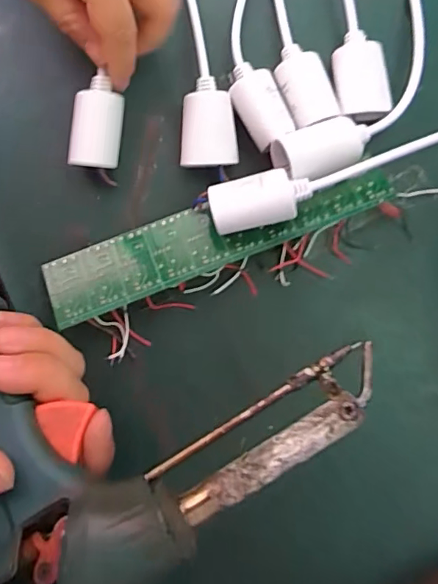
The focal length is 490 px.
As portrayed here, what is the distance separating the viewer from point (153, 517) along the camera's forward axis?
20.7 cm

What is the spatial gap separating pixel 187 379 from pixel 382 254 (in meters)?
0.136

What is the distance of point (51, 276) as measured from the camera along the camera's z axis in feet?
0.893

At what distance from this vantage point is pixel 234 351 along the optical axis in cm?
30.0

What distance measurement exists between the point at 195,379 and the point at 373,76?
0.203 metres

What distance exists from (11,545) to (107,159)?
0.178m

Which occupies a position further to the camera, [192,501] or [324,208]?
[324,208]

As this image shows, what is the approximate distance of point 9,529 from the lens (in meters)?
0.203

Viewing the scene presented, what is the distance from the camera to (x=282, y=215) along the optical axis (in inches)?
10.31

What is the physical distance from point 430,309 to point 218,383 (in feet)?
0.429

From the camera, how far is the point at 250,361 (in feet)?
0.983

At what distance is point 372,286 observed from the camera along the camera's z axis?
1.009 feet

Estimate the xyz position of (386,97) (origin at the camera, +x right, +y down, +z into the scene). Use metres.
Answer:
(0.096, -0.116, 0.282)

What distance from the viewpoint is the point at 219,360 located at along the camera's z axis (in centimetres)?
29.9

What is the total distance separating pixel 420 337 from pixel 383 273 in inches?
1.61

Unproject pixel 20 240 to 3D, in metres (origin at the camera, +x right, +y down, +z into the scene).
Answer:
(-0.117, -0.032, 0.275)

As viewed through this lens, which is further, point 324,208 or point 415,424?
point 415,424

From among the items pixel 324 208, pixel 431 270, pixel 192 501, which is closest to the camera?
pixel 192 501

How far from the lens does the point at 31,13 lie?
276mm

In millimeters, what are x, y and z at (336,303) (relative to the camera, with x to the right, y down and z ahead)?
(65, 1, 304)

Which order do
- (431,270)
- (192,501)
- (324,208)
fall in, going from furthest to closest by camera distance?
(431,270) > (324,208) > (192,501)

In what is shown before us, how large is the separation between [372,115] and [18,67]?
22.0 centimetres
